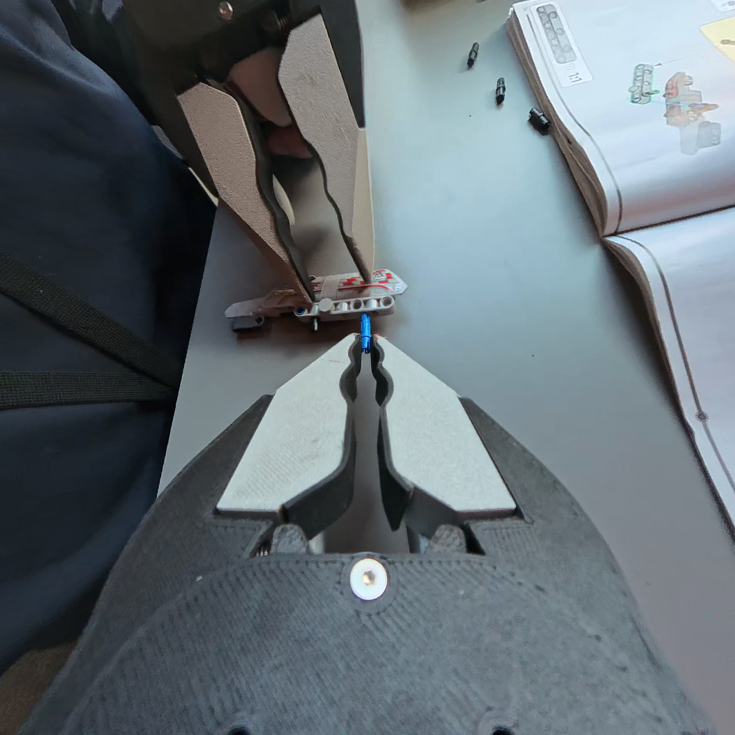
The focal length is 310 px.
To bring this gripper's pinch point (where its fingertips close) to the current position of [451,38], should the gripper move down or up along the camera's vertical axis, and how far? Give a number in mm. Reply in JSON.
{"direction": "up", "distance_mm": 234}

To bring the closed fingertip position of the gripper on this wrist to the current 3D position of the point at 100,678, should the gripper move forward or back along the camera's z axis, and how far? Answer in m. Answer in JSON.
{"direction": "back", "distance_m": 0.112}

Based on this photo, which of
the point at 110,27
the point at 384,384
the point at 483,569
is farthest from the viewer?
the point at 110,27

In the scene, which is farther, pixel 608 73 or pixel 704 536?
pixel 608 73

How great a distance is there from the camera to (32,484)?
14.2 cm

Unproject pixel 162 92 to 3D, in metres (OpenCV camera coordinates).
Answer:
(-0.089, -0.119, 0.134)

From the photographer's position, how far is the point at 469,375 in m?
0.151

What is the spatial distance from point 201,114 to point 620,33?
0.249 meters

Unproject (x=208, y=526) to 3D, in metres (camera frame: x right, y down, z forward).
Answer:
(-0.031, 0.031, 0.061)

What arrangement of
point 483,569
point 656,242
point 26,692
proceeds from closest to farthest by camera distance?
point 483,569, point 656,242, point 26,692

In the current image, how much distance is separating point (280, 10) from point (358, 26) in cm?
3.4

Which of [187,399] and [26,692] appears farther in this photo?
[26,692]

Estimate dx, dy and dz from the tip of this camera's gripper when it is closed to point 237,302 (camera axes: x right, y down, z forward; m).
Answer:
(-0.081, -0.027, 0.040)

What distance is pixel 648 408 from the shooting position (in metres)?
0.128

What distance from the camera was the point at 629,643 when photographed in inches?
1.83

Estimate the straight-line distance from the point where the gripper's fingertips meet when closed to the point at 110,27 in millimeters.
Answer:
291

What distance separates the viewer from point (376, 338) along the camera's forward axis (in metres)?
0.129

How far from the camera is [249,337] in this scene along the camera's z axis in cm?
19.3

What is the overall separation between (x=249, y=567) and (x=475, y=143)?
0.244 metres

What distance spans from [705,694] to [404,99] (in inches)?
13.27

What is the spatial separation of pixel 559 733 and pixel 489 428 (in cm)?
5.6

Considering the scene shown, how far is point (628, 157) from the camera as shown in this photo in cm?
14.9

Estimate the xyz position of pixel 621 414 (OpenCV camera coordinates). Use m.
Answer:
(0.107, 0.020, 0.130)

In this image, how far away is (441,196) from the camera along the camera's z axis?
7.47 inches

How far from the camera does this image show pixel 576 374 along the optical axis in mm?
139

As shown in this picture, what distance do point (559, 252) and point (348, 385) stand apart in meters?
0.136

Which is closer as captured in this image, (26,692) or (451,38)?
(451,38)
